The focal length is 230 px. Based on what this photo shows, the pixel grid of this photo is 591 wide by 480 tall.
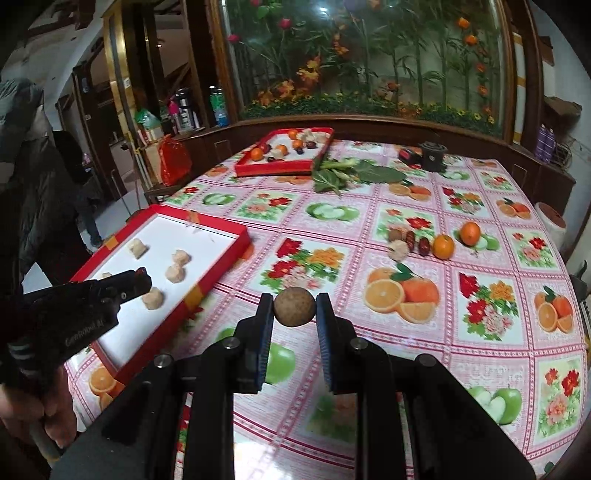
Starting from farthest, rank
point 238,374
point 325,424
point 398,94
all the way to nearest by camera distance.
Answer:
point 398,94, point 325,424, point 238,374

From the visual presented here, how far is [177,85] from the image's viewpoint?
150.0 cm

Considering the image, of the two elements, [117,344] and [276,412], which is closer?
[276,412]

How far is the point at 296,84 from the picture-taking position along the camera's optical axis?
44.20 inches

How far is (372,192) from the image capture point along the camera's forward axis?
39.1 centimetres

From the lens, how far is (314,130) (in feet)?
2.145

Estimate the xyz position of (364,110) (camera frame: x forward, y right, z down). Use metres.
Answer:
(1.108, 0.416, -0.767)

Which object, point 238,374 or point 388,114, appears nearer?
point 238,374

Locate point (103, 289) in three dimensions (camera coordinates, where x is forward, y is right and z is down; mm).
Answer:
(124, -142, 34)

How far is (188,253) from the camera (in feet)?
1.046

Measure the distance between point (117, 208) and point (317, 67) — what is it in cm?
310.8

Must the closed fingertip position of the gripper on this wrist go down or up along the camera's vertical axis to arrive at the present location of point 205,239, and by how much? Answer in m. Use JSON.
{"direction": "up", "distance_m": 0.044}

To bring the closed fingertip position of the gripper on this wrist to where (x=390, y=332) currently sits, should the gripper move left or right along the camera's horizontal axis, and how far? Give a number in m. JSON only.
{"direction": "right", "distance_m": 0.094}

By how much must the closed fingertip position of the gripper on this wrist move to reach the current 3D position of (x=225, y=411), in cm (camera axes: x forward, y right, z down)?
(-8.4, -1.8, 0.7)

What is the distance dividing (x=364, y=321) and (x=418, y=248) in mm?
126

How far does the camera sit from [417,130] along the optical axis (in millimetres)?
987

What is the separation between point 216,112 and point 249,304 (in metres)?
1.536

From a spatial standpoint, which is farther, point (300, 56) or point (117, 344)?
point (300, 56)

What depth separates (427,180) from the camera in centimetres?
41.6

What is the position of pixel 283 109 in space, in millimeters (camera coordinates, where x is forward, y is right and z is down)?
(1257, -61, -846)

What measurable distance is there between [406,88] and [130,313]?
1482mm

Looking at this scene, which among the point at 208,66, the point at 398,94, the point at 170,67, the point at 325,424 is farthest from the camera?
the point at 170,67

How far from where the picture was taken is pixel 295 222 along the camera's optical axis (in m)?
0.351

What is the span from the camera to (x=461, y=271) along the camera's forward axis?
9.11 inches

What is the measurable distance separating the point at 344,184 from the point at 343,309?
27.0 centimetres

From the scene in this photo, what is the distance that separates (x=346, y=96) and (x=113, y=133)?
4.800m

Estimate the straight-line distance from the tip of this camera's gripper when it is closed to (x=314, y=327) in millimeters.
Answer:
98
